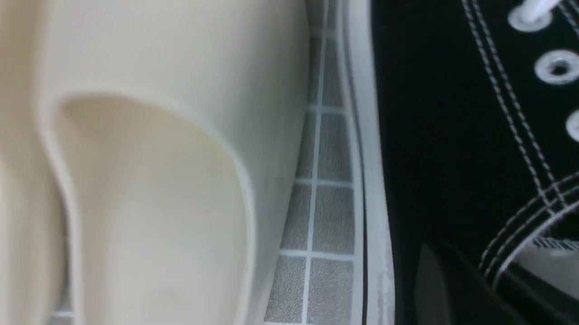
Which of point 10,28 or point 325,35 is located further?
point 325,35

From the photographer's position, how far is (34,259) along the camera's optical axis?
199mm

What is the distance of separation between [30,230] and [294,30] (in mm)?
159

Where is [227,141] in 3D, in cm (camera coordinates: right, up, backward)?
(-2.6, 1.0, -16.2)

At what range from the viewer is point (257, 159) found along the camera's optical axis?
180 millimetres

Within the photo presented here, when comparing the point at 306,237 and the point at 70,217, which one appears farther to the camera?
the point at 306,237

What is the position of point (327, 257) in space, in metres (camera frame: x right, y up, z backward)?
(0.020, -0.052, -0.234)

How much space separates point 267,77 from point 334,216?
9.3cm

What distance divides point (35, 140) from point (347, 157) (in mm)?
157

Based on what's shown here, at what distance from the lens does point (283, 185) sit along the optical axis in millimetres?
211

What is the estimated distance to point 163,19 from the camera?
155 millimetres

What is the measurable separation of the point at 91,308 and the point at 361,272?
142mm

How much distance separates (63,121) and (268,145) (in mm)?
87

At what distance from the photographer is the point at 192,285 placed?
21.3 centimetres

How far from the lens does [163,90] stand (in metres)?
0.15

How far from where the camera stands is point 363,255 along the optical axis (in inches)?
9.22

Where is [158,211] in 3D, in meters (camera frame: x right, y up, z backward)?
(-0.068, -0.022, -0.209)

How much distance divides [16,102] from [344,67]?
0.16 metres

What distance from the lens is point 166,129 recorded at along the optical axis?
0.21m

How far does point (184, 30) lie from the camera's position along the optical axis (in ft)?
0.51
